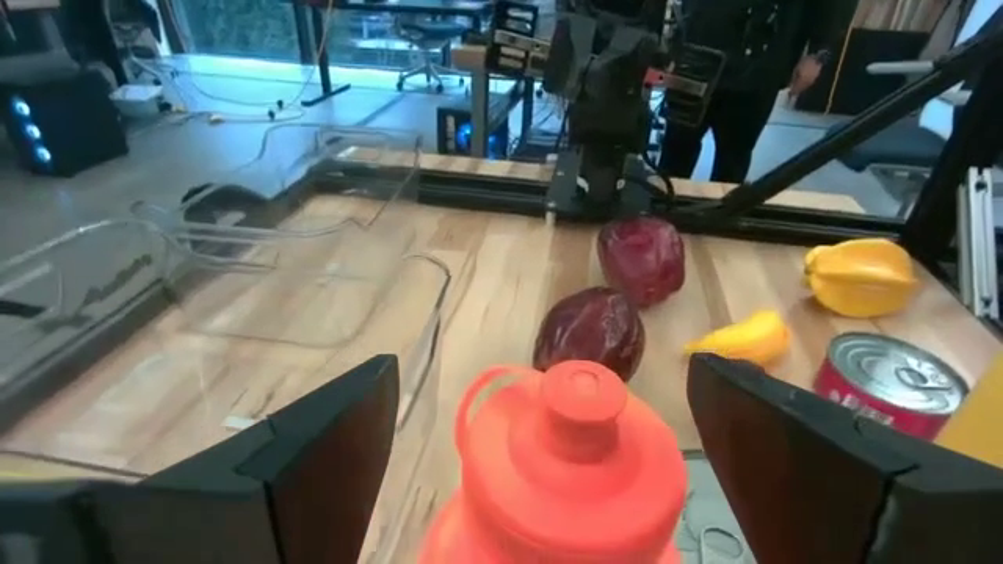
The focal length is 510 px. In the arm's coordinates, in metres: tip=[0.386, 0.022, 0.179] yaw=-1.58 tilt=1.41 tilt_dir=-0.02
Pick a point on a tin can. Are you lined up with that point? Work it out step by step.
Tin can: at (883, 376)
Going straight down, the gripper lands at: (551, 375)
Gap right in the picture ~ 0.261 m
Gap up in the picture ~ 0.190 m
Picture right, in the arm's axes = (cos(yaw), sin(yaw)) = (cos(-1.58), sin(-1.58)) = (-0.009, -1.000)
Picture up, in the arm's axes = (-sin(yaw), cos(yaw)) = (1.000, -0.009)
Move = gap right * picture right + gap up * picture up = 0.261 * (-0.009, -1.000) + 0.190 * (1.000, -0.009) = (0.188, -0.263) m
Goal = tip + move = (0.386, 0.022) + (0.188, -0.263) = (0.574, -0.241) m
Distance to move = sqrt(0.188**2 + (-0.263)**2) = 0.323 m
Lined up (within 0.02 m)? 0.323 >= 0.02, so no
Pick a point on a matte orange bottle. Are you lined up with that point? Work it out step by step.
Matte orange bottle: at (569, 498)
Going straight down, the gripper lands at: (551, 375)
Gap right in the picture ~ 0.002 m
Gap up in the picture ~ -0.023 m
Picture right, in the arm's axes = (cos(yaw), sin(yaw)) = (cos(-1.58), sin(-1.58)) = (-0.009, -1.000)
Picture up, in the arm's axes = (-sin(yaw), cos(yaw)) = (1.000, -0.009)
Move = gap right * picture right + gap up * picture up = 0.002 * (-0.009, -1.000) + (-0.023) * (1.000, -0.009) = (-0.023, -0.002) m
Goal = tip + move = (0.386, 0.022) + (-0.023, -0.002) = (0.363, 0.020) m
Distance to move = sqrt((-0.023)**2 + (-0.002)**2) = 0.023 m
Lined up (within 0.02 m)? 0.023 >= 0.02, so no
